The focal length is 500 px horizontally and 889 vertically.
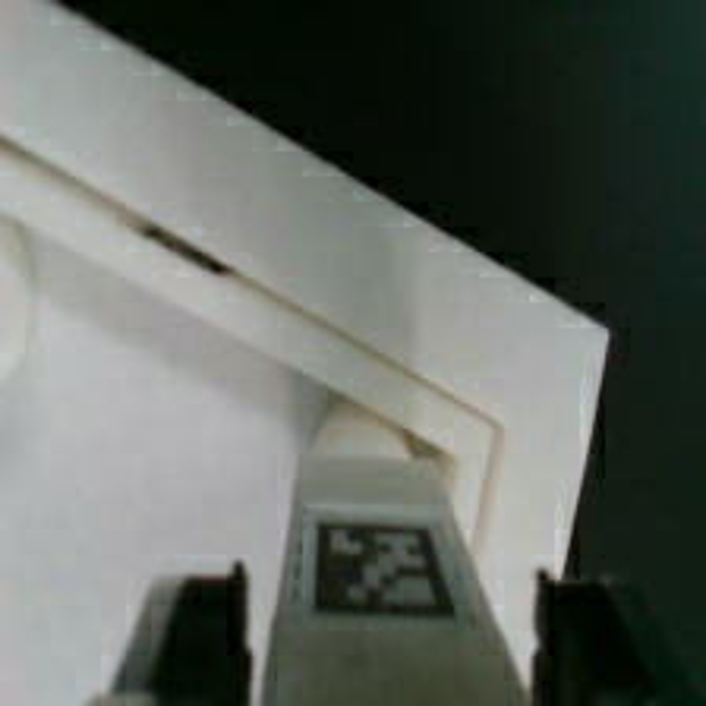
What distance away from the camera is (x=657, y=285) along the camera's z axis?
146mm

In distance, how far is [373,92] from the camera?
0.461 feet

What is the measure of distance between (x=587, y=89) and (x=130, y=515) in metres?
0.148

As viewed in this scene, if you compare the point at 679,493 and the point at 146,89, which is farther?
the point at 679,493

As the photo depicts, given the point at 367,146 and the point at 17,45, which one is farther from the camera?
the point at 367,146

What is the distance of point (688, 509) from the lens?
15.0 centimetres

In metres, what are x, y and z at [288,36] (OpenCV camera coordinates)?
(-0.019, -0.049, 0.139)

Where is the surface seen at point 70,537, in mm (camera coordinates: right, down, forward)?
(-83, 31, 144)

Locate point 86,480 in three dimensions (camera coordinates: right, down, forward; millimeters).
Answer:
(-78, 21, 143)

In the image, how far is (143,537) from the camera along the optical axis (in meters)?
0.145

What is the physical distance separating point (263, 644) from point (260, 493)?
0.025 meters

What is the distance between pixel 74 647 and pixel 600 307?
0.537 ft

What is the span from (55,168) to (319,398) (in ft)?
0.236

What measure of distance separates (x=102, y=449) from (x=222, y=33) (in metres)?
0.074

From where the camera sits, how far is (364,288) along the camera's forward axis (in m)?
0.116

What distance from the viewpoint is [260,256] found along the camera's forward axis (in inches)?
4.52

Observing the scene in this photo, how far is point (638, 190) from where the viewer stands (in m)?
0.144

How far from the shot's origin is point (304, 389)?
143mm

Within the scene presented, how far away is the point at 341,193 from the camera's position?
114 millimetres

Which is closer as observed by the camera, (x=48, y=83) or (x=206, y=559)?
(x=48, y=83)

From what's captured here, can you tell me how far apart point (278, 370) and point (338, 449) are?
27 mm
